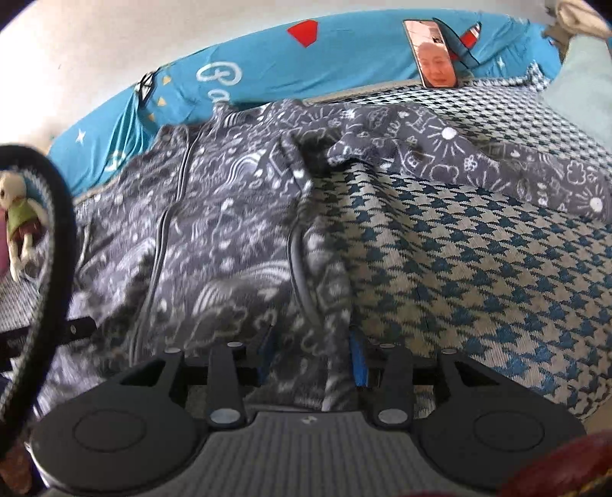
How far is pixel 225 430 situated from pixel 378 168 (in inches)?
10.84

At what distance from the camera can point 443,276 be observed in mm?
177

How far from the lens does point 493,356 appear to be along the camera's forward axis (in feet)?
0.440

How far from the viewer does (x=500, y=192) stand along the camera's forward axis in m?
0.200

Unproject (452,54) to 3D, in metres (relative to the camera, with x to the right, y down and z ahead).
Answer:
(0.274, -0.396, 0.377)

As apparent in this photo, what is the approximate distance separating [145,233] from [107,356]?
0.154m

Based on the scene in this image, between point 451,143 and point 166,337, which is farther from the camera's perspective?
point 451,143

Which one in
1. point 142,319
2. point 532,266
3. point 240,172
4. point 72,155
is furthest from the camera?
point 72,155

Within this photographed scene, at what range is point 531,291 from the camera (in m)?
0.148

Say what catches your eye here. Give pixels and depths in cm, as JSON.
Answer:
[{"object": "phone", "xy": [432, 54], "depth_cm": 36.5}]

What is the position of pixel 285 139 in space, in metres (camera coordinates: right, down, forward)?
(-0.022, -0.127, 0.272)

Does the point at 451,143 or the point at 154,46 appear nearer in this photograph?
the point at 451,143

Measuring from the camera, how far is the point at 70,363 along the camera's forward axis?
174 mm

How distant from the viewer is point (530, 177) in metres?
0.192

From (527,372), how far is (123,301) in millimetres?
310

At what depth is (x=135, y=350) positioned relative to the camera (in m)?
0.178

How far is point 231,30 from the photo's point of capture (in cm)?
40.6

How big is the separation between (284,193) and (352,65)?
13.22 inches
